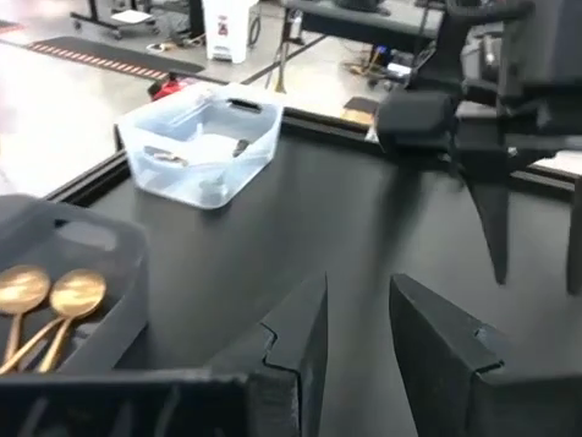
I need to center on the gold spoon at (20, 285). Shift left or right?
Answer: Left
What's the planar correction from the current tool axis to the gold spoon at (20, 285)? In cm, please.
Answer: Left 24.8 cm and down 9.7 cm
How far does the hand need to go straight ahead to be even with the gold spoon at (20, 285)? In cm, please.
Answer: 17.2 cm
